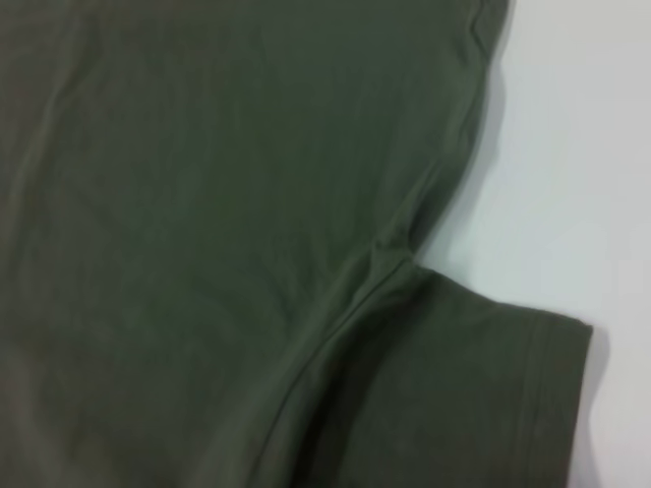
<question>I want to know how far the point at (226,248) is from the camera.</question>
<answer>About 30.2 centimeters</answer>
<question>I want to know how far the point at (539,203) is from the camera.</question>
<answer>About 26.7 centimeters</answer>
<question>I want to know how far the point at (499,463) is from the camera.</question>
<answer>About 22.4 centimeters</answer>
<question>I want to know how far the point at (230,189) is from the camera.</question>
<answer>About 31.9 centimeters</answer>
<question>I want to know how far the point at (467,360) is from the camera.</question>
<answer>About 24.3 centimeters</answer>
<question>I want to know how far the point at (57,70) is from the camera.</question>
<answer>About 41.0 centimeters</answer>
